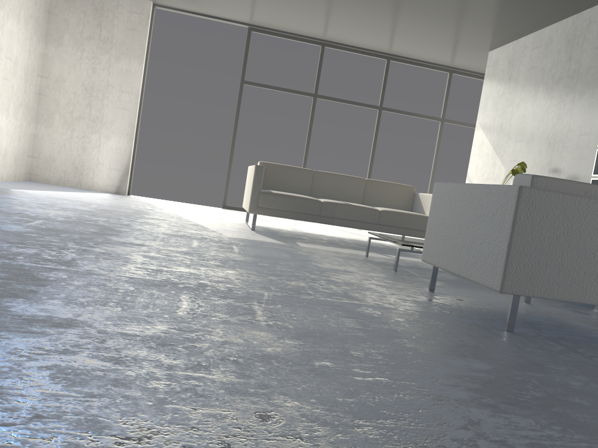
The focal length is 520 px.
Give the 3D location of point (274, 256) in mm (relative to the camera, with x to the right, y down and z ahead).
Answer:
(-156, 203, 3261)

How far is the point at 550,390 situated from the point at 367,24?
556 centimetres

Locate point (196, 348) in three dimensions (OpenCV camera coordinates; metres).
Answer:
(-0.26, 0.32, 1.34)

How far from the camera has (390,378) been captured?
1.34 meters

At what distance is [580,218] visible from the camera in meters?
2.11

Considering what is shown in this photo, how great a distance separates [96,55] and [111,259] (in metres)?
5.07

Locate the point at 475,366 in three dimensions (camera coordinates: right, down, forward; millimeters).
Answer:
(533, 429, 1567)

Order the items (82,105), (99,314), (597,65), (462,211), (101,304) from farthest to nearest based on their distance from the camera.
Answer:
(82,105) → (597,65) → (462,211) → (101,304) → (99,314)

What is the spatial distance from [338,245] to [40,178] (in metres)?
4.18

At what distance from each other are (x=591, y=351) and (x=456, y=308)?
0.61 m

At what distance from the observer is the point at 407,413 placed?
44.6 inches

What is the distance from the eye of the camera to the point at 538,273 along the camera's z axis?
2.10 metres

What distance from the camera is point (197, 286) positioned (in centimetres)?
206

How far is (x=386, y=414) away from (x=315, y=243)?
3.35m

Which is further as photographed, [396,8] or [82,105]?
[82,105]

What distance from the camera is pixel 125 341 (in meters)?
1.31

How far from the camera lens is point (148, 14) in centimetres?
660

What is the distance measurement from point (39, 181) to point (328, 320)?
587cm

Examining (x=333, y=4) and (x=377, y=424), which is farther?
(x=333, y=4)

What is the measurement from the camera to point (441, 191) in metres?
2.72

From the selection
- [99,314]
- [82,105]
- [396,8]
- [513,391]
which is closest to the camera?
[513,391]

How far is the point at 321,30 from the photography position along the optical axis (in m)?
6.71

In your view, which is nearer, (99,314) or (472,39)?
(99,314)
